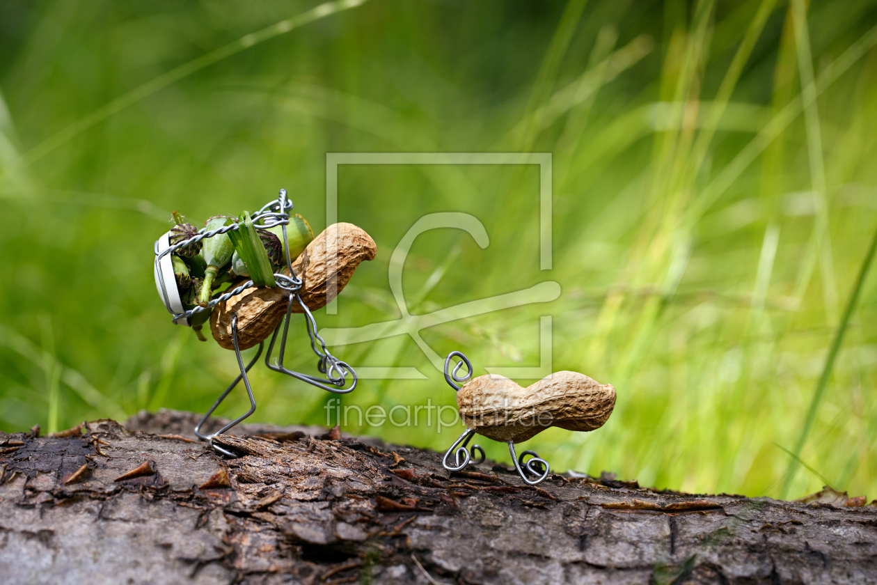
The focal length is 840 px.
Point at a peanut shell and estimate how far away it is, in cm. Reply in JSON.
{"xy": [312, 291], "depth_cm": 23.2}
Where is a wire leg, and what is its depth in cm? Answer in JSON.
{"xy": [228, 391], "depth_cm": 22.9}
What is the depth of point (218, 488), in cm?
20.0
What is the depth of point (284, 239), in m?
0.230
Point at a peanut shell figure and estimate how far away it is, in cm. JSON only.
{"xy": [523, 411], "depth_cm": 21.8}
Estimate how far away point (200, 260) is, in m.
0.233
